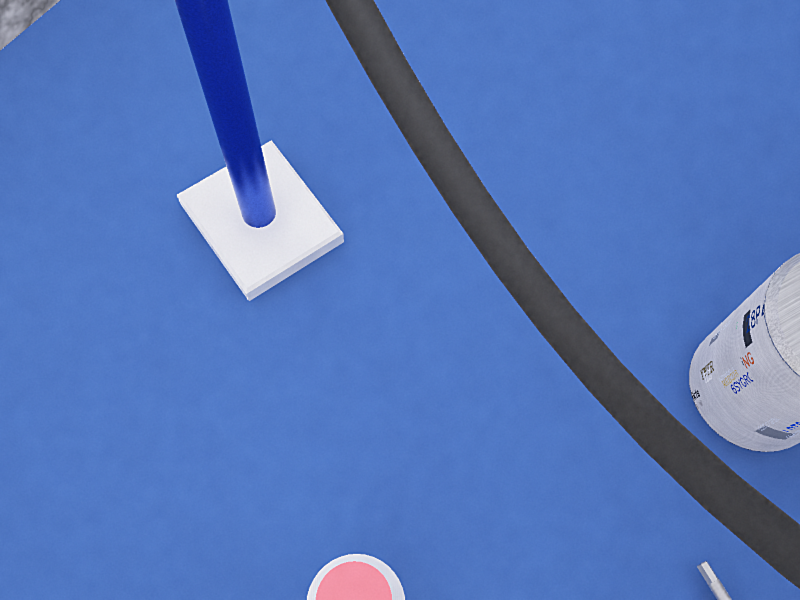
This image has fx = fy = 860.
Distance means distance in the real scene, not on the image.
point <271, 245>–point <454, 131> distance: 14.1 centimetres
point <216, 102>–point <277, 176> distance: 12.7 centimetres
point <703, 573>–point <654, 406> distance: 27.9 centimetres
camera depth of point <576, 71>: 56.2 centimetres
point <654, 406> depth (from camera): 19.8 centimetres
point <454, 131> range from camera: 54.2 centimetres
